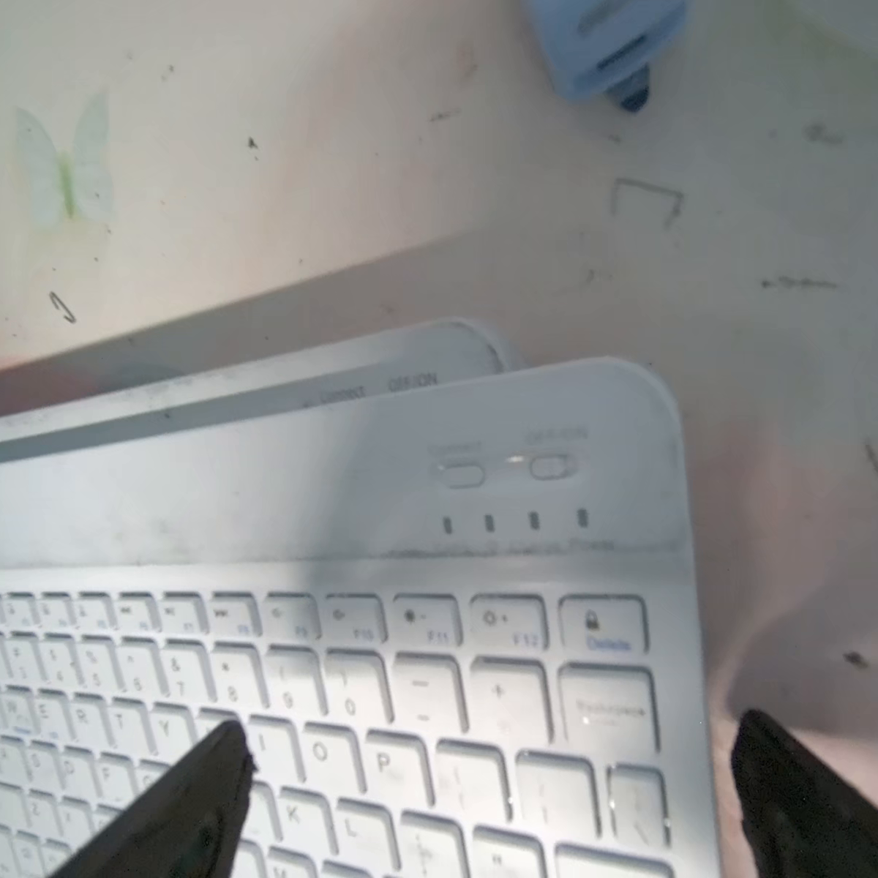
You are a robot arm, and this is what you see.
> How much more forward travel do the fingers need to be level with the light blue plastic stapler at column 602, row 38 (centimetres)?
2.9 cm
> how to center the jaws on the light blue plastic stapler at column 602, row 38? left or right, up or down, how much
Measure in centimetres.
1.7 cm to the right, 10.7 cm up
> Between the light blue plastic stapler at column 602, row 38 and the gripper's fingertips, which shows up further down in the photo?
the gripper's fingertips
